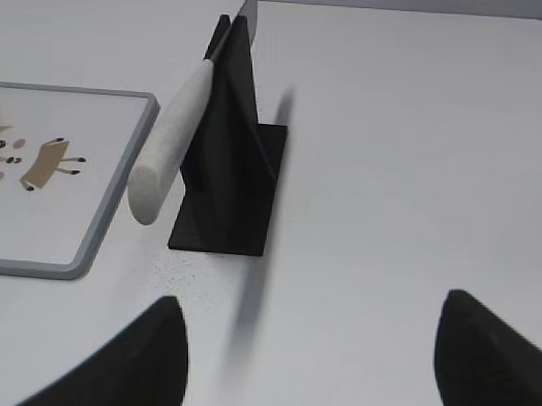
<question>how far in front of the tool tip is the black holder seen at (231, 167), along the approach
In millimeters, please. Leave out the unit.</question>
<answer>284</answer>
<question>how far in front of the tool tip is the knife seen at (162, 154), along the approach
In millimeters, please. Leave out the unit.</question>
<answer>168</answer>
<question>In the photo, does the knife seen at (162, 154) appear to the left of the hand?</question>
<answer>yes</answer>
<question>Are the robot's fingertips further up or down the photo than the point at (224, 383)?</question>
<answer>up</answer>
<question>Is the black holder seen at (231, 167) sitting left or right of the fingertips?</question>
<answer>left</answer>
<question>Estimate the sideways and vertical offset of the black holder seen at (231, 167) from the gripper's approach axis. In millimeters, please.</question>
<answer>left 60 / down 48</answer>
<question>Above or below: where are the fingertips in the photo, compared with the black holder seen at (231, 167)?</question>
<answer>below</answer>
